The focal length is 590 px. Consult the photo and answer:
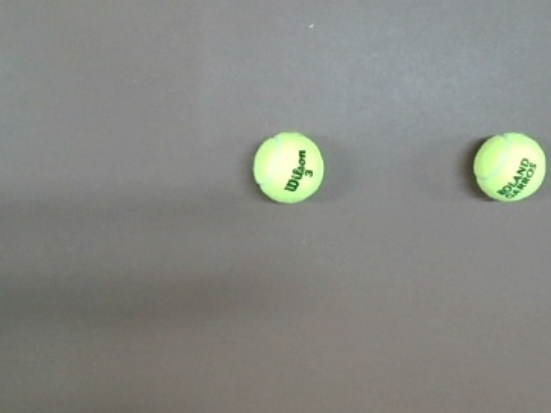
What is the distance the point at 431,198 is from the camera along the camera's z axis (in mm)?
606

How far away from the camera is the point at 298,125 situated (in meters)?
0.60

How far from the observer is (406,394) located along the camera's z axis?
0.64 meters

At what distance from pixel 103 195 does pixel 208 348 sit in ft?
0.64

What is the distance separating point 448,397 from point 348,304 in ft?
0.52

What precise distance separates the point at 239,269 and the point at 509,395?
0.33 m

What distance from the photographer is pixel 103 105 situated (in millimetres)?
601

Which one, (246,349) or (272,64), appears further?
(246,349)

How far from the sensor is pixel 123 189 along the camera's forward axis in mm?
612

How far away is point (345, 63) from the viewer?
23.23 inches

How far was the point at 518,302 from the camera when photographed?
24.36 inches

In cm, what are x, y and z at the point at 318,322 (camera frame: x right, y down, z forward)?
(4.6, 12.5, 62.7)

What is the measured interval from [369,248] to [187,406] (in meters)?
0.26

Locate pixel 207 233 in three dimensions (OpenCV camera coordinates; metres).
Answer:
(-0.070, 0.028, 0.617)

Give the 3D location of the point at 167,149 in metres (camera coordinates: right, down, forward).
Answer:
(-0.108, -0.057, 0.606)

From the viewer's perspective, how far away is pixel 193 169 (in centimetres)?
60.8

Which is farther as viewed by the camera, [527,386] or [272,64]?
[527,386]

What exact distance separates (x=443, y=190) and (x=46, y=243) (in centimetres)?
41.5

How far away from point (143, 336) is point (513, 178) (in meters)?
0.41

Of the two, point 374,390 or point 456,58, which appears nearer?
point 456,58

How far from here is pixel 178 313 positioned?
2.064 ft
